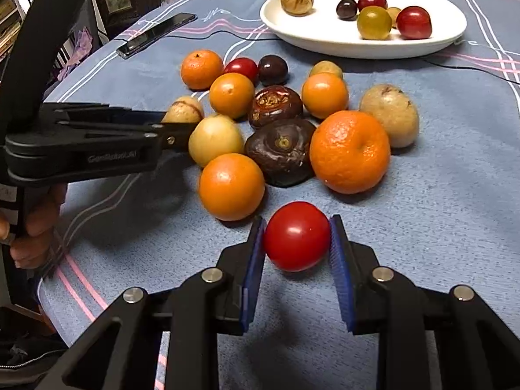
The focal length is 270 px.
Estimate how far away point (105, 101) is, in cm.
28.9
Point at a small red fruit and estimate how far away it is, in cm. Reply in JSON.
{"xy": [297, 235], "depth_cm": 10.2}
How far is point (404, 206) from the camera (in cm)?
14.6
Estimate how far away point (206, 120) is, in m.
0.172
